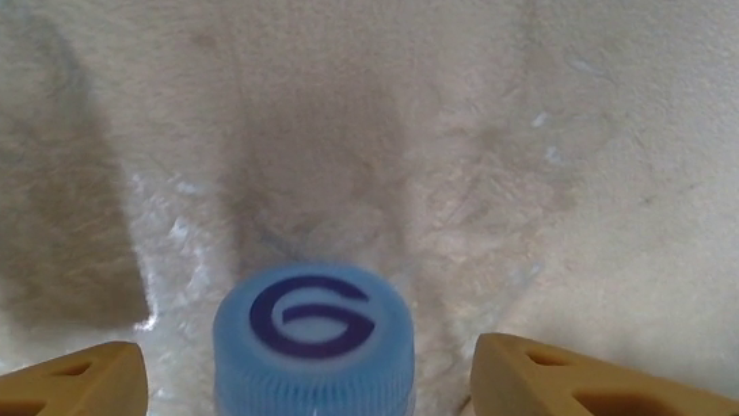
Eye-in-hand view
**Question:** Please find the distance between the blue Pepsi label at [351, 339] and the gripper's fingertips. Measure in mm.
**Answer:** 20 millimetres

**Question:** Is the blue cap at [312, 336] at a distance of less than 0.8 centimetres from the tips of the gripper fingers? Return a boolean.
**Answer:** False

